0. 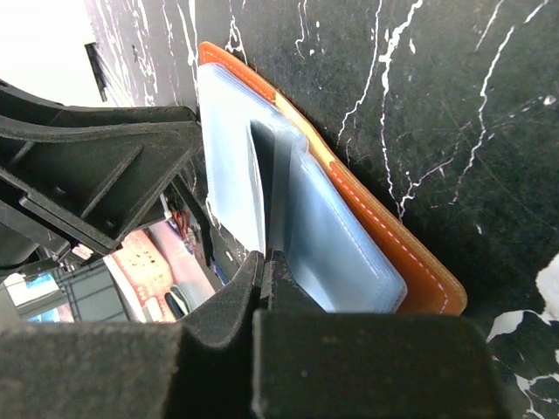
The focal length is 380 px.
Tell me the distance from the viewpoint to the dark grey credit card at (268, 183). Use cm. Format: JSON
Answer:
{"value_cm": 14.9}
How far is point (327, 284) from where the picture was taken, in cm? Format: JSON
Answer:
{"value_cm": 13.4}
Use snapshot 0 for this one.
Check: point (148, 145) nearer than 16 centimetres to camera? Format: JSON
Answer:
{"value": false}
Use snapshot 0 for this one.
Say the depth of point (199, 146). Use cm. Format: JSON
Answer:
{"value_cm": 22.1}
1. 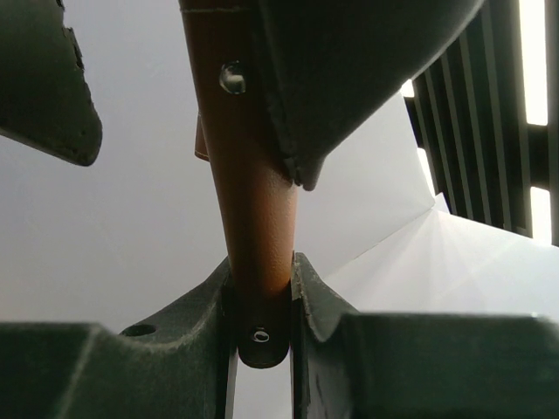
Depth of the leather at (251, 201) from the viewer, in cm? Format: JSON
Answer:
{"value_cm": 9.1}
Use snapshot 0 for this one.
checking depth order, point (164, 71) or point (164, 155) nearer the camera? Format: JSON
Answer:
{"value": "point (164, 155)"}
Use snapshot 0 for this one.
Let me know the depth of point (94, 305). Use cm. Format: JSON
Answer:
{"value_cm": 247.3}
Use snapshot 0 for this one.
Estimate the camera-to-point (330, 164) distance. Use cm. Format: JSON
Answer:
{"value_cm": 12.5}
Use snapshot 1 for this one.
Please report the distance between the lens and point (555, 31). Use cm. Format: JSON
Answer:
{"value_cm": 238.1}
